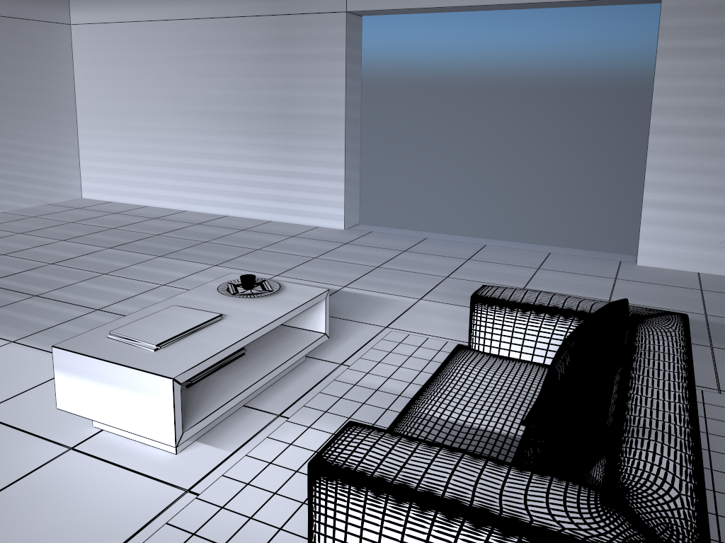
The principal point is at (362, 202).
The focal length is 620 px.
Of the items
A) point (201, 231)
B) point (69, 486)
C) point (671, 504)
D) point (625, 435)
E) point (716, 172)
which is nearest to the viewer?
point (671, 504)

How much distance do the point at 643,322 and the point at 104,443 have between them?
7.37ft

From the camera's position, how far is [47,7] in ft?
24.7

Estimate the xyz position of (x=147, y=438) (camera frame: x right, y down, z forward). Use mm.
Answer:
(-829, 911, 2408)

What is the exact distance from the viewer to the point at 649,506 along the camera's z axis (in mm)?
1377

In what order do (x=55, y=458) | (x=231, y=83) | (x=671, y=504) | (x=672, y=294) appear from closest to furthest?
1. (x=671, y=504)
2. (x=55, y=458)
3. (x=672, y=294)
4. (x=231, y=83)

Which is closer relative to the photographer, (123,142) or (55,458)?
(55,458)

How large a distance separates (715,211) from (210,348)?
4320 millimetres

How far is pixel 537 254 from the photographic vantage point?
5.68 meters

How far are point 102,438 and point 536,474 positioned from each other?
190cm

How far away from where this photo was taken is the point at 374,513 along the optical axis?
146cm

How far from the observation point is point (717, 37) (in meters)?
4.87

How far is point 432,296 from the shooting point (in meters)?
4.48

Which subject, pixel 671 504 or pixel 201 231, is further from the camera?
pixel 201 231

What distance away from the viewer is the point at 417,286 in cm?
470

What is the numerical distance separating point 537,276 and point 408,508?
380 cm

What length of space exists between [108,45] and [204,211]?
2383 mm

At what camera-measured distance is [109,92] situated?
25.4 feet

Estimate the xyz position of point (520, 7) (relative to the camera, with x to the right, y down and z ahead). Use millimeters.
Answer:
(1440, -1783, 5705)

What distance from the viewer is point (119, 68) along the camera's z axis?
7.62 m

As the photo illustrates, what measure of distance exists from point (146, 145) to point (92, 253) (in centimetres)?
241

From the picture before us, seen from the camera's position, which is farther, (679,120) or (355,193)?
(355,193)

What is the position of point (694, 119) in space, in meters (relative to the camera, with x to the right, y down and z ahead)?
(2.67, -0.67, 5.02)
